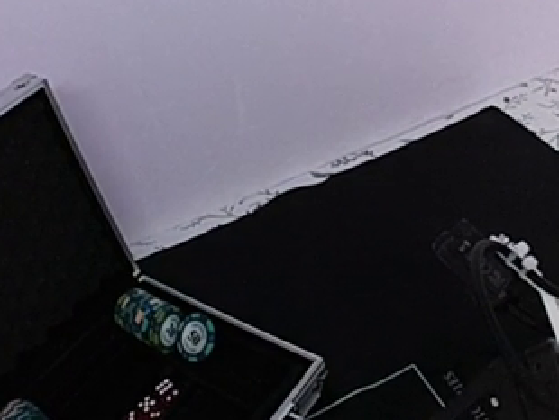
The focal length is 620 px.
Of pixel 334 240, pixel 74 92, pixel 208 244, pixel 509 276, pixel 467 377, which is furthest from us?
pixel 208 244

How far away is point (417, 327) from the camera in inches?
18.57

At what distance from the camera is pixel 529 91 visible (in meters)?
0.681

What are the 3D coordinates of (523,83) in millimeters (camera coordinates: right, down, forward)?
(297, -150, 696)

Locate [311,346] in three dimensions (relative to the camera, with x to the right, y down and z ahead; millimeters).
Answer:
(25, 110, 485)

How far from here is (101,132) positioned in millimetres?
565

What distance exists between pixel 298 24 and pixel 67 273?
0.313m

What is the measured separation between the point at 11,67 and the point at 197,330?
0.280 metres

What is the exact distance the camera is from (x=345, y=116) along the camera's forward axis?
64.5cm

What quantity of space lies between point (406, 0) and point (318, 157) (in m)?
0.192

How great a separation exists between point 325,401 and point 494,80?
0.442m

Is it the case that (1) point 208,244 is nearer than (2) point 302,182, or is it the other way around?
(1) point 208,244

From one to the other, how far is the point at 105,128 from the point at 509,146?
41.0 cm

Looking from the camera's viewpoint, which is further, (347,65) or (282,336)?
(347,65)

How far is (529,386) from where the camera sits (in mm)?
264

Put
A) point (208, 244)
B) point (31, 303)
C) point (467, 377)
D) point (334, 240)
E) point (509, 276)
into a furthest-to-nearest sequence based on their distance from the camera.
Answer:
point (208, 244) > point (334, 240) > point (31, 303) > point (467, 377) > point (509, 276)

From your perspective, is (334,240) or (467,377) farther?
(334,240)

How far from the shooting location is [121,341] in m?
0.506

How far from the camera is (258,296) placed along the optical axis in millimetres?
539

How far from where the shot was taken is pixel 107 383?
0.481 meters

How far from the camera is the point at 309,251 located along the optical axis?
1.860 ft

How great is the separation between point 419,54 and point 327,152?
5.72 inches

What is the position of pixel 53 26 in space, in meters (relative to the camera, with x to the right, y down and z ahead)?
(-0.199, -0.157, 0.496)
